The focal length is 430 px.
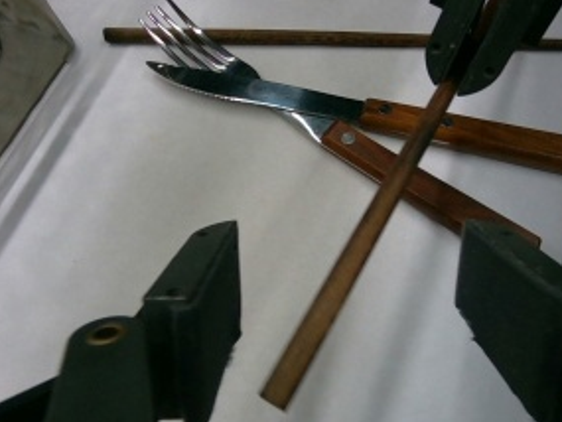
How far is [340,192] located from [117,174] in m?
0.100

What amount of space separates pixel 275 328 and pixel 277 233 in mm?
39

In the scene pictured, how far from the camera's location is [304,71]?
21.2 cm

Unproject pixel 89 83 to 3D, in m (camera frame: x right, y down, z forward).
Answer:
(-0.094, -0.063, 0.221)

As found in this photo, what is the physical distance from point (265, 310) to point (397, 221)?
0.214ft

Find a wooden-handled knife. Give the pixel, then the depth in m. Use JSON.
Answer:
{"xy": [478, 139], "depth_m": 0.175}

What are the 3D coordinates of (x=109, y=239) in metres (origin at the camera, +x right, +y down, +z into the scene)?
(-0.072, 0.012, 0.186)

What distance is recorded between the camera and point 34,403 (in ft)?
0.206

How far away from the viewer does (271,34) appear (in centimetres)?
21.9

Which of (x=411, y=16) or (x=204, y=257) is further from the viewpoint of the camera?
(x=411, y=16)

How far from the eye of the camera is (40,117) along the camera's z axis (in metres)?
0.215

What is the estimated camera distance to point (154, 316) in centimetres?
6.9

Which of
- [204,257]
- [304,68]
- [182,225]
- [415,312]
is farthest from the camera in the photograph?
[304,68]

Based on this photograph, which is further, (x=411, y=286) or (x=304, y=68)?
(x=304, y=68)

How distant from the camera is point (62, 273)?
18.2 centimetres

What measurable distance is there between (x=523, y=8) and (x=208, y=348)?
11.0 cm

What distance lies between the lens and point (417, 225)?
174 mm

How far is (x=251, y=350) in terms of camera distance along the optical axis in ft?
0.530
